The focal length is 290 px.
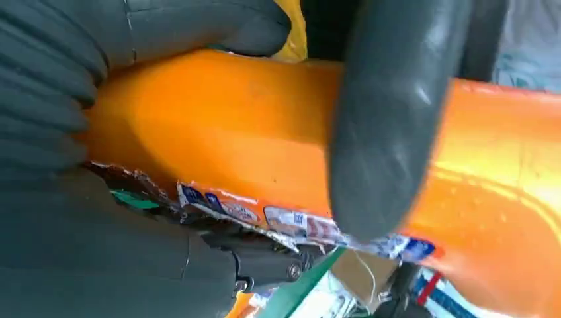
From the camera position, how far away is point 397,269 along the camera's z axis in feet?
2.372
